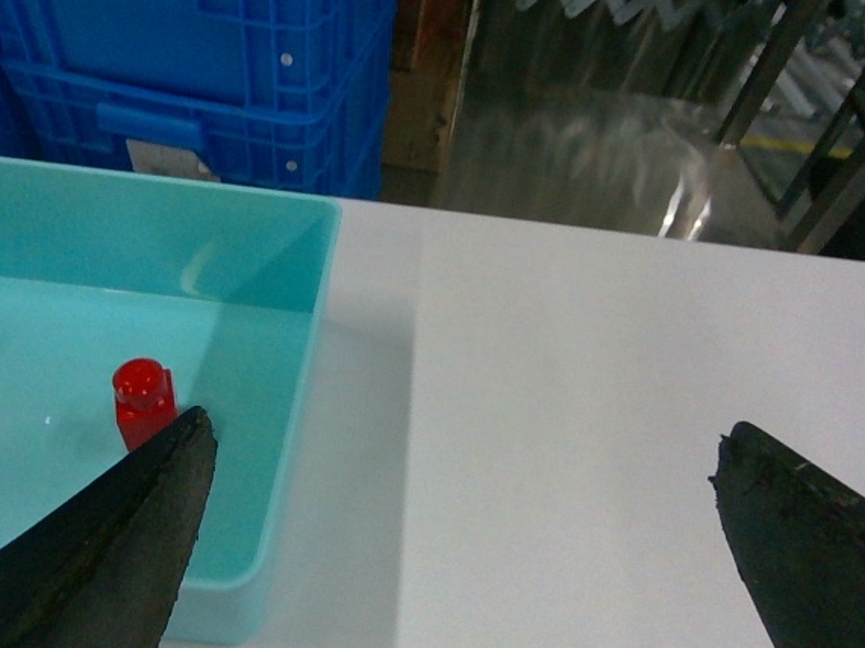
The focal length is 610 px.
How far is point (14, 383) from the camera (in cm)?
38.3
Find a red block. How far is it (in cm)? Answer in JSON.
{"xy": [143, 398], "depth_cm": 32.5}
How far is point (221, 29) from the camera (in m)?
0.51
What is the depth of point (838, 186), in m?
0.95
